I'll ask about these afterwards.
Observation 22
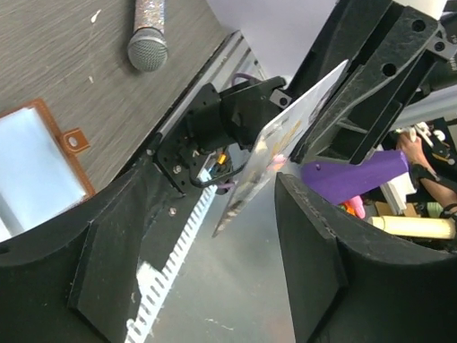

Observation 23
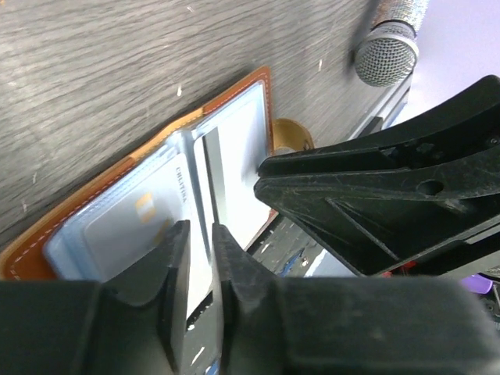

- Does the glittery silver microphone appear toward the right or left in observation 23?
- right
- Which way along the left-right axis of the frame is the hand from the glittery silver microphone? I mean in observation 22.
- right
